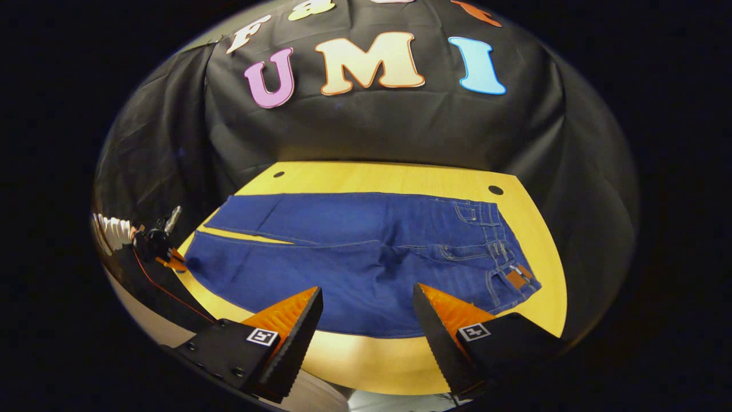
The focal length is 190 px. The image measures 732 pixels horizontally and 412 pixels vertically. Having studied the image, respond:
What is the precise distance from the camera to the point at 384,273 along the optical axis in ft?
1.00

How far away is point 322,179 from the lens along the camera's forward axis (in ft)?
2.00

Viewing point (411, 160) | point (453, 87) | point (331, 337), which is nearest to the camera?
point (331, 337)

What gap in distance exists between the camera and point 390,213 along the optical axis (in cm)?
43.4

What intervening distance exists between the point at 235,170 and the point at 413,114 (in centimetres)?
94.0

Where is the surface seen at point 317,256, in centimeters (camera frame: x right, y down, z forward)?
(-10.0, 10.6, 35.1)

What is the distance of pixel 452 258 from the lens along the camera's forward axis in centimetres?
30.9

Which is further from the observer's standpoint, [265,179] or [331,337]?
[265,179]

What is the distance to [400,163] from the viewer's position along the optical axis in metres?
0.66

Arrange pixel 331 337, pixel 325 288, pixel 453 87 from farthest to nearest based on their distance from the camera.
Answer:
pixel 453 87 > pixel 325 288 > pixel 331 337

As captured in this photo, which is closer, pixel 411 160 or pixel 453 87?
pixel 453 87

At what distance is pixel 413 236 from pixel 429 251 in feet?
0.17

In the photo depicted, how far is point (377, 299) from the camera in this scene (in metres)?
0.27

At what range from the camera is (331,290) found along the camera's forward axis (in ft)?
0.95

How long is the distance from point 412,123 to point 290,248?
0.55 metres

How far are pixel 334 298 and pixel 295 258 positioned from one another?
5.12 inches

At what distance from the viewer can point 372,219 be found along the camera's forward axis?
0.42 metres

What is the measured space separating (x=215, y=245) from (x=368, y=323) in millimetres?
471

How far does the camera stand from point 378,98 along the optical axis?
0.48m

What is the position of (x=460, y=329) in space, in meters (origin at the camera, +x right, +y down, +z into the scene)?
(0.052, 0.075, 0.071)

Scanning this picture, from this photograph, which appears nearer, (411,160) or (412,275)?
(412,275)

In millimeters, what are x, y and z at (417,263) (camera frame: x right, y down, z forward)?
(93, 110, 315)

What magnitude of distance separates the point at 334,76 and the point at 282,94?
8.69 inches
